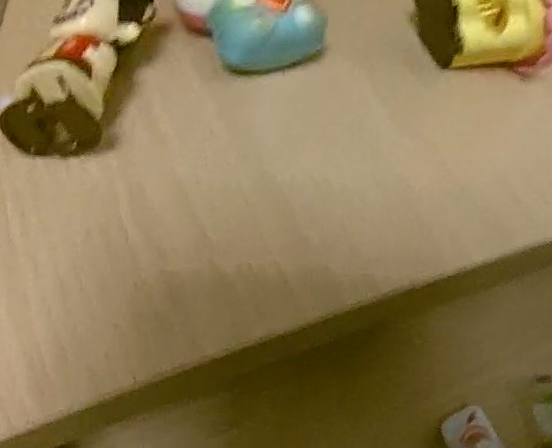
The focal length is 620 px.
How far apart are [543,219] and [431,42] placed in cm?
9.0

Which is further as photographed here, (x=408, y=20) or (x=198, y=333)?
(x=408, y=20)

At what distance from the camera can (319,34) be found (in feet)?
0.705

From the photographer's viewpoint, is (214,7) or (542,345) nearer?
(214,7)

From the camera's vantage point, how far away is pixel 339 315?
165mm

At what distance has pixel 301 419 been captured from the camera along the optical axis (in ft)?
0.860

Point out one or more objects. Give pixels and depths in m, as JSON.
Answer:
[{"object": "drawer", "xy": [320, 398], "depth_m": 0.269}]

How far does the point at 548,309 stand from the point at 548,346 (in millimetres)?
23

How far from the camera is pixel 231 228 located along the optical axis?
0.175 metres

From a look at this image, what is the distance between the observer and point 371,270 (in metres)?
0.173

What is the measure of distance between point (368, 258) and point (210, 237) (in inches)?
1.74

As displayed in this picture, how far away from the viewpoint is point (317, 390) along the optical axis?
272mm

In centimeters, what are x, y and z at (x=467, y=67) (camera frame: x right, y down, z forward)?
(7.5, -6.6, 24.6)

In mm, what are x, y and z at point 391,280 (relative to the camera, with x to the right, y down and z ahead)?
(32, 16, 172)

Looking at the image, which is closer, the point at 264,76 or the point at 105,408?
the point at 105,408

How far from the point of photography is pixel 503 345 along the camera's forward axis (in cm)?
29.4

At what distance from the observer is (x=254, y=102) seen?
0.210m
